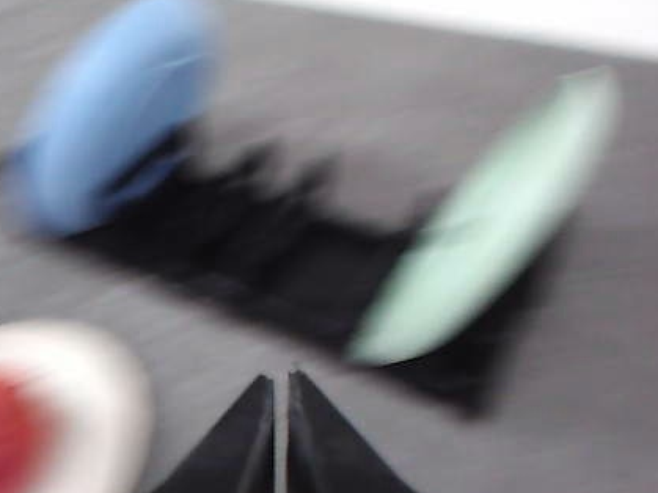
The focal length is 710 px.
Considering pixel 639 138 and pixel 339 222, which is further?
pixel 639 138

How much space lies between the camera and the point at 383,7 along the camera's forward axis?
0.848 m

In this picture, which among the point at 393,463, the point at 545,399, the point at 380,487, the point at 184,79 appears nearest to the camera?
the point at 380,487

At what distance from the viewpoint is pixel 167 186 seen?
59.3cm

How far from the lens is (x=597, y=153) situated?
2.099ft

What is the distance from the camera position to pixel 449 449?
433 mm

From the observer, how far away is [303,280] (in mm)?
526

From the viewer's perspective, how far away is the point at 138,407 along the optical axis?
1.505ft

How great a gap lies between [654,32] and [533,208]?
497 mm

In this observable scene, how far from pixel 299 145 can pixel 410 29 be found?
0.808 ft

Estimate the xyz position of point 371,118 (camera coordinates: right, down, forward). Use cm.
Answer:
(4.1, -12.5, 69.3)

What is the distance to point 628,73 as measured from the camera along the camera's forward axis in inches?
28.66

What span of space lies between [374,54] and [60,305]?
1.448ft

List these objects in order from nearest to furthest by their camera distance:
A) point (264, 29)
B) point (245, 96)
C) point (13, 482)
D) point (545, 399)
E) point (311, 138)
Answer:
point (13, 482) < point (545, 399) < point (311, 138) < point (245, 96) < point (264, 29)

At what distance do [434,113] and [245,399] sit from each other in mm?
614

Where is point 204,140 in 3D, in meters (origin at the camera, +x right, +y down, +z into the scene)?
(-0.120, -0.103, 0.678)

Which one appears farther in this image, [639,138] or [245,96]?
[245,96]

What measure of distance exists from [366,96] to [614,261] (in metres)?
0.297

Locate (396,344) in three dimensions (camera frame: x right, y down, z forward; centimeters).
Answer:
(3.5, 5.1, 37.5)

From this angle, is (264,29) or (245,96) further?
(264,29)

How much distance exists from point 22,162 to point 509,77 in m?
0.489

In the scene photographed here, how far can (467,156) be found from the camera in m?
0.643

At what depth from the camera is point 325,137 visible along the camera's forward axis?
2.207 ft
